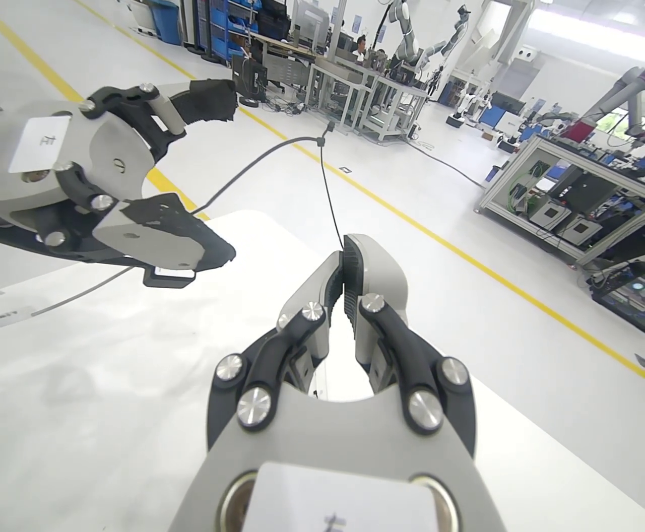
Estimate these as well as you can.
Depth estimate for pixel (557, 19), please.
4.072 m or so.

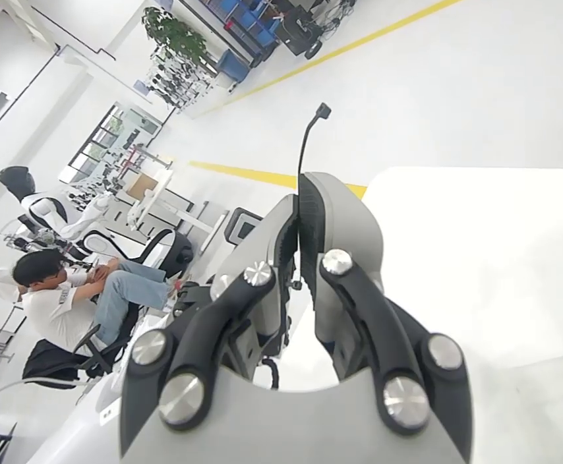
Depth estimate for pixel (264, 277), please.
0.085 m or so.

